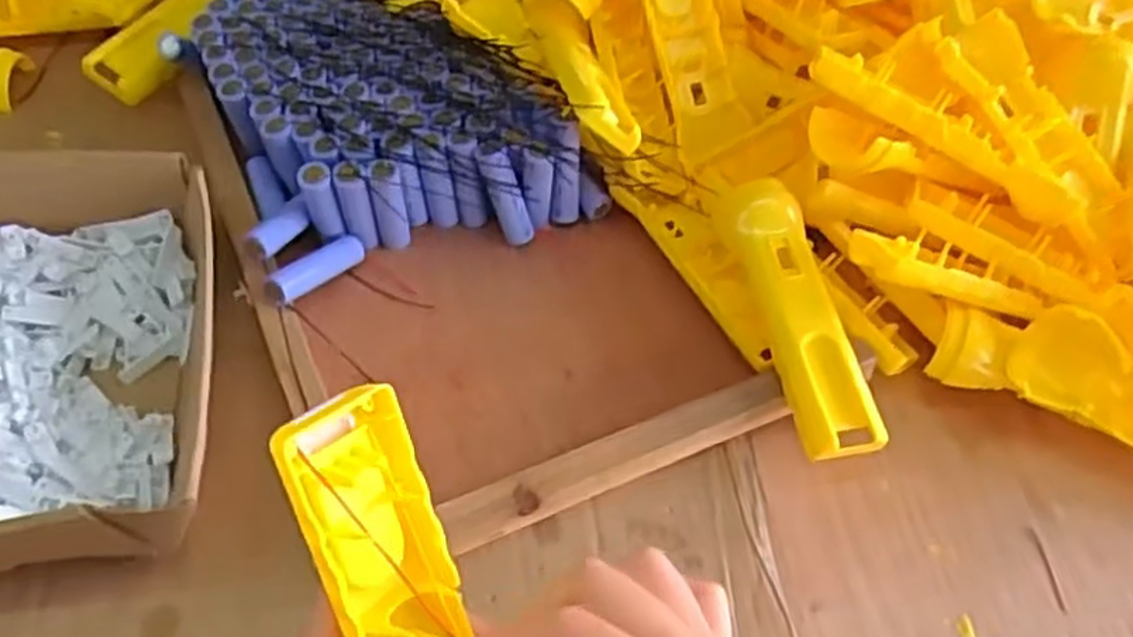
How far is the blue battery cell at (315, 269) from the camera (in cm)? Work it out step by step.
Edge pixels: (269, 295), (362, 242)
True size ~ 6.0 cm
Size in the image = sqrt((362 - 269)**2 + (295 - 242)**2) = 107 px
Focal length ~ 900 px
Distance from the camera = focal length * true size / size in the image = 900 * 6.0 / 107 = 50.5 cm
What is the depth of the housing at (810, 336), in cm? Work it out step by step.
Edge pixels: (746, 183), (853, 454)
True size ~ 16.0 cm
Size in the image = sqrt((853 - 746)**2 + (454 - 183)**2) = 291 px
Distance from the camera = focal length * true size / size in the image = 900 * 16.0 / 291 = 49.5 cm
